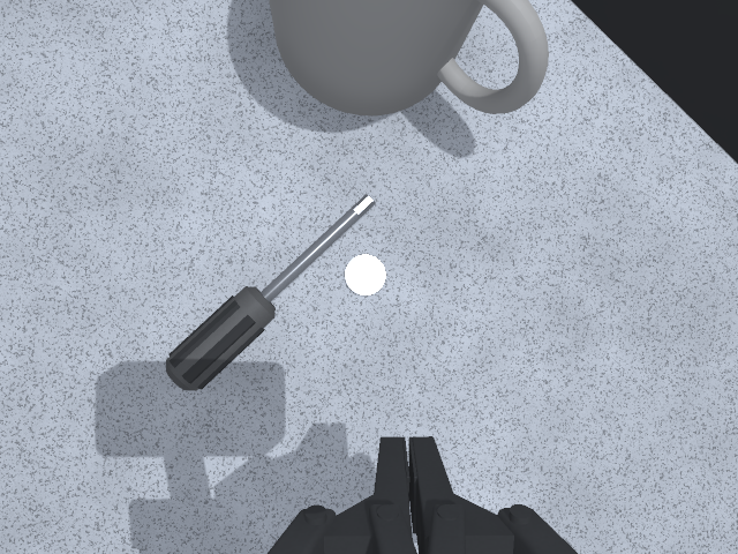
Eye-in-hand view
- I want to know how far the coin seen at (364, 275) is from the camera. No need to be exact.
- 27cm.
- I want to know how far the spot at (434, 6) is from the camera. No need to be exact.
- 18cm.
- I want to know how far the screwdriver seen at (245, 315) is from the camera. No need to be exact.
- 25cm.
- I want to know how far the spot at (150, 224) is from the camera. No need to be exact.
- 27cm.
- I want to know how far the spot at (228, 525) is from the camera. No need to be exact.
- 26cm.
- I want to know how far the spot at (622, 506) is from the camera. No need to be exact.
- 28cm.
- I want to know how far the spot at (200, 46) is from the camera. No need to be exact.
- 27cm.
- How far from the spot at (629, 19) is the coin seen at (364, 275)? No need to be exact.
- 66cm.
